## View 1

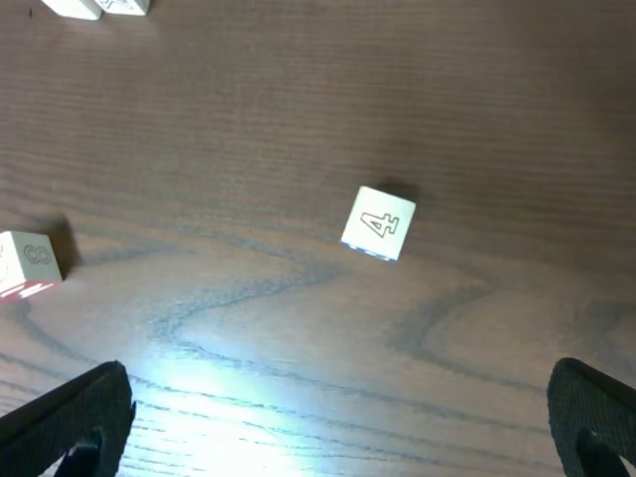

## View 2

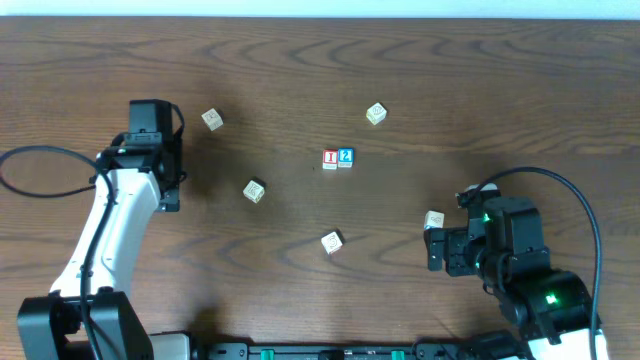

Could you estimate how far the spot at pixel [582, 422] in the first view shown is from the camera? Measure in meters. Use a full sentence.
Measured from the camera, the spot at pixel [582, 422] in the first view shown is 0.077 m away.
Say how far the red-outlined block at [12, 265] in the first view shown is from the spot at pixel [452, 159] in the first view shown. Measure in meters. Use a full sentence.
The segment joining the red-outlined block at [12, 265] in the first view shown and the spot at pixel [452, 159] in the first view shown has a length of 0.249 m.
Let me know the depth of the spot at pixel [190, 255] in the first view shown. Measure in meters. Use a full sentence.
Relative to the camera, the spot at pixel [190, 255] in the first view shown sits at a depth of 0.254 m.
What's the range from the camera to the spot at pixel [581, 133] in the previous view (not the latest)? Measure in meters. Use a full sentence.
The distance between the lens and the spot at pixel [581, 133] in the previous view (not the latest) is 0.234 m.
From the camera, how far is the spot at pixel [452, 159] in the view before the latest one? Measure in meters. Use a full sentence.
The spot at pixel [452, 159] in the view before the latest one appears at a camera distance of 0.241 m.
